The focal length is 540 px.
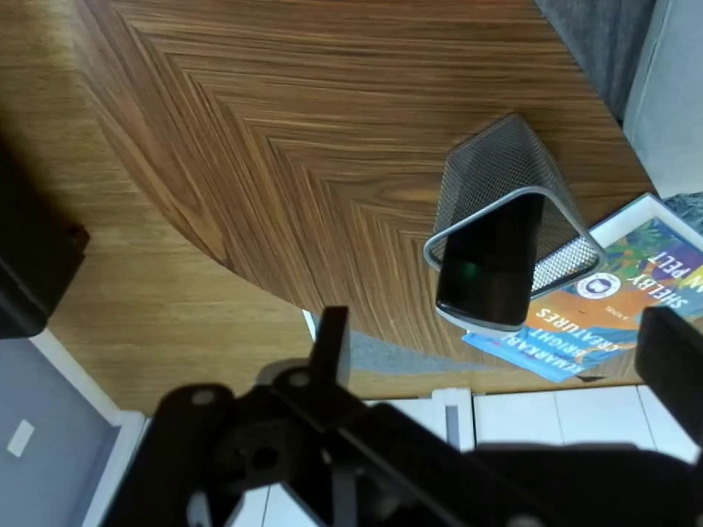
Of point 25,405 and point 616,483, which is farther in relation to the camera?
point 25,405

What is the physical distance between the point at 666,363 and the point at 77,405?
2.861 metres

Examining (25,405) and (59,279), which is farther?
(25,405)

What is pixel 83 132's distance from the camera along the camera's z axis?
58.95 inches

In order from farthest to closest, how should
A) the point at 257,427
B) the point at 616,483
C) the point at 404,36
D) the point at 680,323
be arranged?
1. the point at 404,36
2. the point at 680,323
3. the point at 257,427
4. the point at 616,483

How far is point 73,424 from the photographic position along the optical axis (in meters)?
2.550

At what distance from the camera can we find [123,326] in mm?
2209

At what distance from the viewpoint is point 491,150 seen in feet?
1.235

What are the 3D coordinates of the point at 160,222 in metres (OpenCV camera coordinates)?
(-0.597, -0.130, 1.741)

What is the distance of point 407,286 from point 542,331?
149mm

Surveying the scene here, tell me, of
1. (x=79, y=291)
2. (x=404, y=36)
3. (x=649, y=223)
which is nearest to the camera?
(x=404, y=36)

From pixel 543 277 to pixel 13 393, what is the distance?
94.83 inches

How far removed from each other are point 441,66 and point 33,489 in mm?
2557

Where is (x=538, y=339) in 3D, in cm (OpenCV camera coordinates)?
(19.9, 8.1, 55.6)

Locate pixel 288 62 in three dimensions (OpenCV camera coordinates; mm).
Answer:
(-44, -143, 389)

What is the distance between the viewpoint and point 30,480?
2.266m

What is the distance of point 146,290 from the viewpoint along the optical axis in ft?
6.600

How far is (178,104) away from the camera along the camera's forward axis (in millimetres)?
428

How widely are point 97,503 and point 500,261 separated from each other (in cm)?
280.8

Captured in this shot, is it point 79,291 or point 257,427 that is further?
point 79,291

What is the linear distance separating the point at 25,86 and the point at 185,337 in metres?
1.107

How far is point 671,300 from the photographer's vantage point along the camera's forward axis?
0.479 metres

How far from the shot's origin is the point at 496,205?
32.6 cm
